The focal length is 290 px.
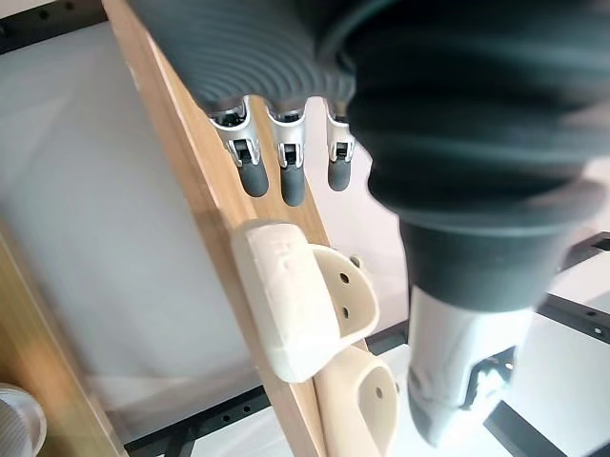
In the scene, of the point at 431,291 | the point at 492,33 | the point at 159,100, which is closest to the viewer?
the point at 492,33

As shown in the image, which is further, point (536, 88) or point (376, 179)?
point (376, 179)

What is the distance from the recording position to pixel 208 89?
0.08 meters

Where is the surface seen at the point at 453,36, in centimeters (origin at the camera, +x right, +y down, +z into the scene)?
(1.9, -2.7, 3.9)

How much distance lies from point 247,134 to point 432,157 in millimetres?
86

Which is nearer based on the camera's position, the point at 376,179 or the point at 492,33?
the point at 492,33

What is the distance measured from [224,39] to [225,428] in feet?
1.56

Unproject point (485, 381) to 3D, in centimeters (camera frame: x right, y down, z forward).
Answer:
(3.7, 3.1, 6.2)

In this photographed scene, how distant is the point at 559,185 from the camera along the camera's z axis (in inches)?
1.81

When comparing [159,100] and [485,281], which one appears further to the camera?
[159,100]

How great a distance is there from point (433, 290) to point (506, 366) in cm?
2.4

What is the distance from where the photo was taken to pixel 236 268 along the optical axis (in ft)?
0.41

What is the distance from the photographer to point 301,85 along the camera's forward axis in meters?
0.07

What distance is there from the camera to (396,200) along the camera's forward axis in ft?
0.18

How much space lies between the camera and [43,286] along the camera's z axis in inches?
13.18

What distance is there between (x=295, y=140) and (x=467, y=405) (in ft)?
0.34

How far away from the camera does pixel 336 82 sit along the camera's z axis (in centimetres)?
7.0

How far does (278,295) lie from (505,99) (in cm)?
9.1

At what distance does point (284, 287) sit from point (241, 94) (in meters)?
0.07

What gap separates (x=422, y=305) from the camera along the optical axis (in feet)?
0.21

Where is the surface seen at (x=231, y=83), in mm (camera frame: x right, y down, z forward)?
(-22, -40, 76)

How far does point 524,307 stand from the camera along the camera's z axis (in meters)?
0.06

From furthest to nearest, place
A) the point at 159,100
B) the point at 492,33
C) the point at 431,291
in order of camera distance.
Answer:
the point at 159,100, the point at 431,291, the point at 492,33
